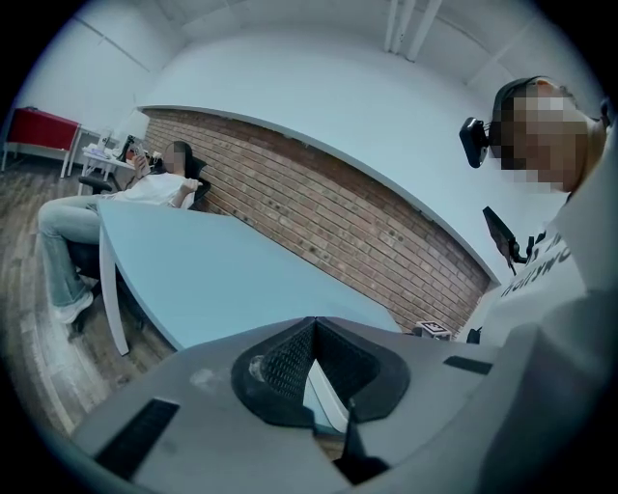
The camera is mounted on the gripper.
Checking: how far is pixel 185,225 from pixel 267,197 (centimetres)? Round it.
About 58 centimetres.

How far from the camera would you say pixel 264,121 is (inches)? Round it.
29 inches from the camera.

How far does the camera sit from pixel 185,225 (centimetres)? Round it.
Roughly 42 centimetres from the viewpoint.

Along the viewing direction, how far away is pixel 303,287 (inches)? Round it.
I'd estimate 21 inches.

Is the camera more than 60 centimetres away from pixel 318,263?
yes

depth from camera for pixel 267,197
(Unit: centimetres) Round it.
92 centimetres or so.

